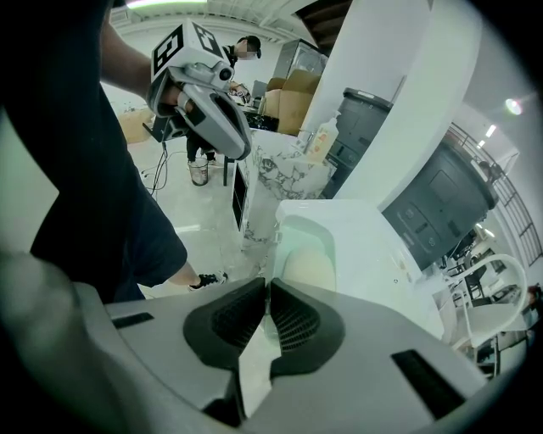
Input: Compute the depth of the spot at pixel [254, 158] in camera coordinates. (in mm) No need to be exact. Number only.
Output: 519
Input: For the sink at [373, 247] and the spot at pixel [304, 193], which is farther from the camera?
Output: spot at pixel [304, 193]
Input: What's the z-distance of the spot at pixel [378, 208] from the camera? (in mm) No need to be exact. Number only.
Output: 525
